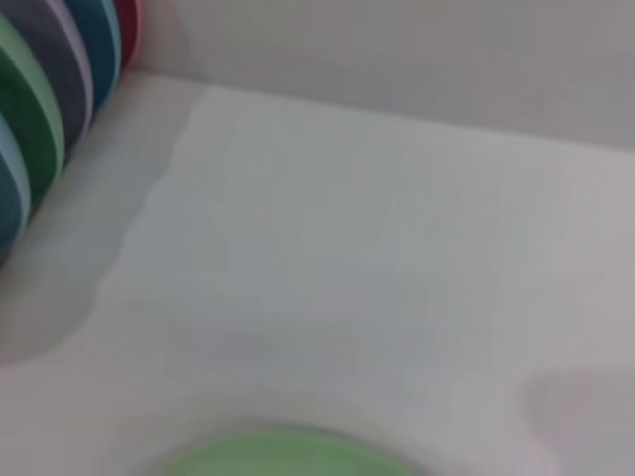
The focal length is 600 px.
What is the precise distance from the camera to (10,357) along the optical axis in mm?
311

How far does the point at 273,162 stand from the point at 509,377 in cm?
20.1

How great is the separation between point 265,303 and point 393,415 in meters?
0.092

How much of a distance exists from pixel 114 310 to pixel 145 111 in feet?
0.545

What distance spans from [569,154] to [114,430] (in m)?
0.339

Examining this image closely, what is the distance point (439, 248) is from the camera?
0.366 metres

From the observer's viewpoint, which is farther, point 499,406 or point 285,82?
point 285,82

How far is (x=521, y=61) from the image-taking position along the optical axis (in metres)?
0.396

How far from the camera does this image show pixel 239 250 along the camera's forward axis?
358 millimetres

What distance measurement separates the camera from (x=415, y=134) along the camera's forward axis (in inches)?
16.92

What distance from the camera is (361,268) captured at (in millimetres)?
354

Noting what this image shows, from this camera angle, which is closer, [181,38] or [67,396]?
[67,396]

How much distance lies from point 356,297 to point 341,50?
17.5 centimetres

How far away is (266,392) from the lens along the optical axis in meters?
0.303

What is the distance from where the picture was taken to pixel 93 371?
0.308 meters

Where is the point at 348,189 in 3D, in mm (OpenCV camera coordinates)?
(16, -32, 392)

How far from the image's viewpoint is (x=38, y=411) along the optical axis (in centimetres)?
29.4

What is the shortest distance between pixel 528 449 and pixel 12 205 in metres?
0.269

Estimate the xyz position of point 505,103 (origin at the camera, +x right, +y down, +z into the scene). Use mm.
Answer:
(126, -95, 421)

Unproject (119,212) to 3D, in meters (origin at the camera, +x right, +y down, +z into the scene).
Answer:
(-0.127, -0.017, 0.374)
